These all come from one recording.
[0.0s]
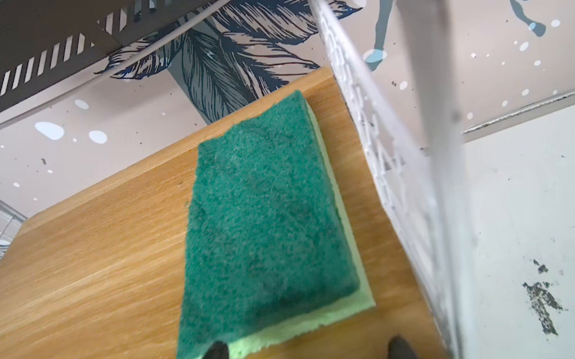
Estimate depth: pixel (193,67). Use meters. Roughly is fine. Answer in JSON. {"value_m": 0.43}
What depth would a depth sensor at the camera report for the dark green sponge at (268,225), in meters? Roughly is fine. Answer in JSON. {"value_m": 0.13}
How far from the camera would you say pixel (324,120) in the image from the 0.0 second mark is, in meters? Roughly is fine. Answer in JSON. {"value_m": 0.19}
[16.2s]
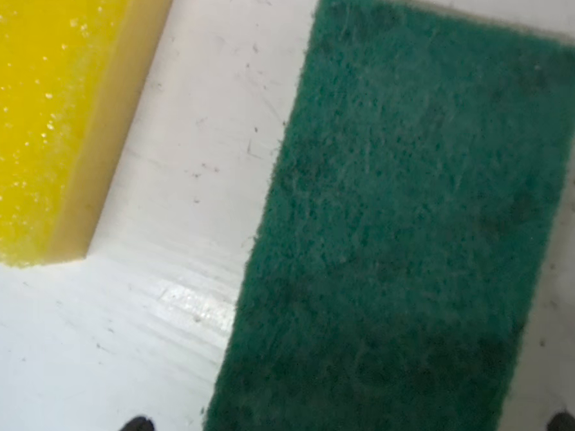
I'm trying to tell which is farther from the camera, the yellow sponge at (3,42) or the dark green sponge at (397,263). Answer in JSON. {"value": "yellow sponge"}
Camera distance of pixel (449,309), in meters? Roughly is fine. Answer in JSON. {"value_m": 0.10}
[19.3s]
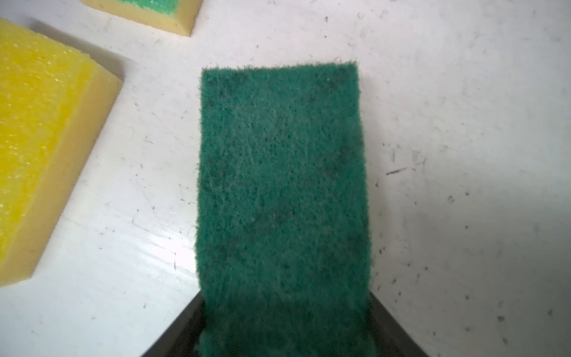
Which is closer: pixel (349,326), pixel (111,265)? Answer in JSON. {"value": "pixel (349,326)"}
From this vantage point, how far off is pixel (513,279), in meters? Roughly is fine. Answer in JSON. {"value_m": 0.10}
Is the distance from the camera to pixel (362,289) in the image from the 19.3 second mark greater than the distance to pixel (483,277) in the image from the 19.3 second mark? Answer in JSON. {"value": false}
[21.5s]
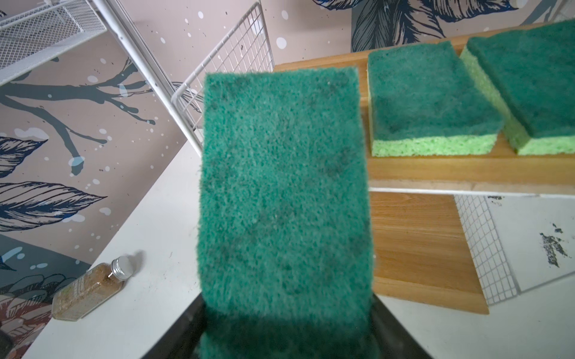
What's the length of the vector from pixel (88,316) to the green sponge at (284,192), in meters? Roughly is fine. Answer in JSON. {"value_m": 0.54}
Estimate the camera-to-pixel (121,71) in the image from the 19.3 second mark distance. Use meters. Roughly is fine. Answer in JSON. {"value_m": 0.12}
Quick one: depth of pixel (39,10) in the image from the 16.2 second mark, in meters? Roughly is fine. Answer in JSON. {"value_m": 0.12}
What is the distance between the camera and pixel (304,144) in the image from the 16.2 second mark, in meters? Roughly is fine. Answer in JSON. {"value_m": 0.11}
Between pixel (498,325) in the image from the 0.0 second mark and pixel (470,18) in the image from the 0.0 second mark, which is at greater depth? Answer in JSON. {"value": "pixel (470,18) in the image from the 0.0 second mark"}
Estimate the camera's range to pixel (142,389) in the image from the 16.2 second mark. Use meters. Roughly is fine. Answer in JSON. {"value_m": 0.14}
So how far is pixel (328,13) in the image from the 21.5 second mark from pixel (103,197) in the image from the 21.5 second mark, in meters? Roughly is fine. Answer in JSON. {"value_m": 0.67}
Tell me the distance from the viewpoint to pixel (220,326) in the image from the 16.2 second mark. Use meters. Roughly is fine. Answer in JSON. {"value_m": 0.14}
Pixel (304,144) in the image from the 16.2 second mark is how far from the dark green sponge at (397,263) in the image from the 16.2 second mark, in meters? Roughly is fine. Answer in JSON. {"value_m": 0.04}
